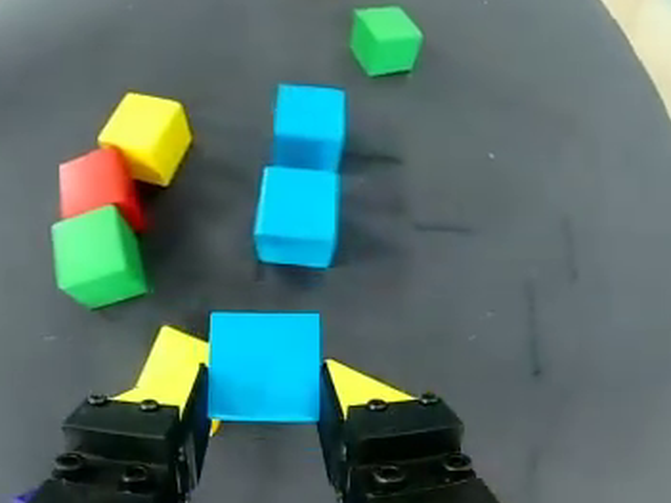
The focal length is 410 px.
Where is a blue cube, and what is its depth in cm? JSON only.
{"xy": [262, 371], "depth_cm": 10.1}
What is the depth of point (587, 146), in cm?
20.5
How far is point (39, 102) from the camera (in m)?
0.226
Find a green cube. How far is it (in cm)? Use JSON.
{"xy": [387, 41], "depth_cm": 20.3}
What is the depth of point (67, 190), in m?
0.161
